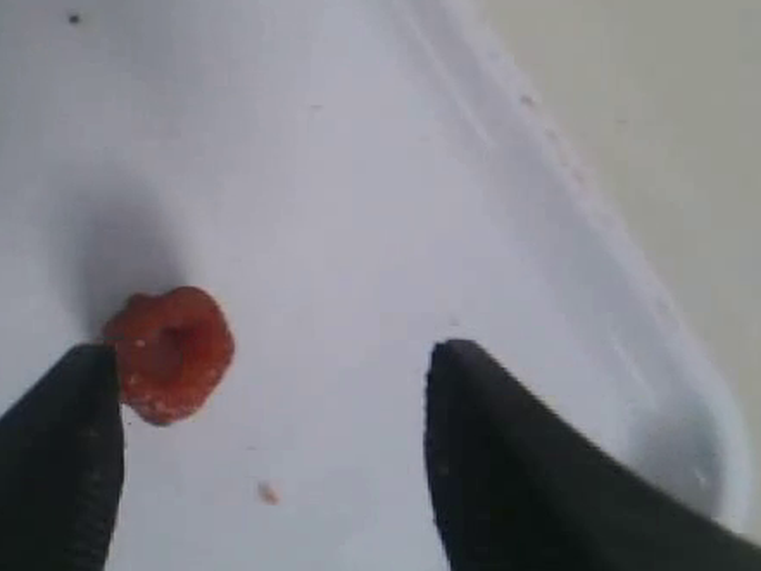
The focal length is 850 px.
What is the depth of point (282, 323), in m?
0.169
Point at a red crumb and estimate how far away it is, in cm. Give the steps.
Position in the image: (171, 338)
Edges: (155, 297), (191, 414)
Span in the image = √((191 − 155)² + (414 − 297)²) = 122 px
Physical span ≈ 2.1 cm
Depth = focal length × physical span / span in the image = 850 × 2.1 / 122 = 14.6 cm
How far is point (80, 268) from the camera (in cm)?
16.4
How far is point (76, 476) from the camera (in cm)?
9.5
